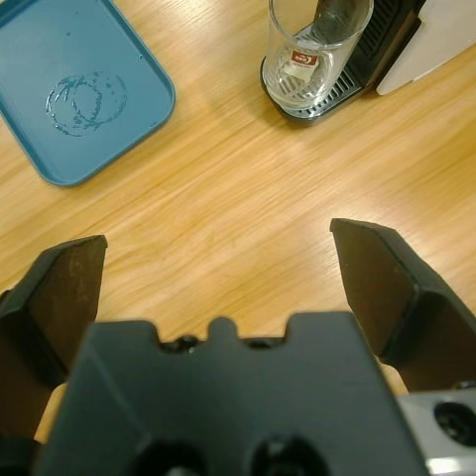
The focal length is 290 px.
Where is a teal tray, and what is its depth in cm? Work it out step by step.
Position in the image: (15, 59)
Edges: (4, 118), (132, 29)
Size in the image = √((132 − 4)² + (118 − 29)²) = 156 px
Real size ≈ 17.1 cm
Depth = focal length × real size / size in the image = 290 × 17.1 / 156 = 31.8 cm
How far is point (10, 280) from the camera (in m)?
0.31
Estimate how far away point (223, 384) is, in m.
0.05
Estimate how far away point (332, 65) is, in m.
0.23
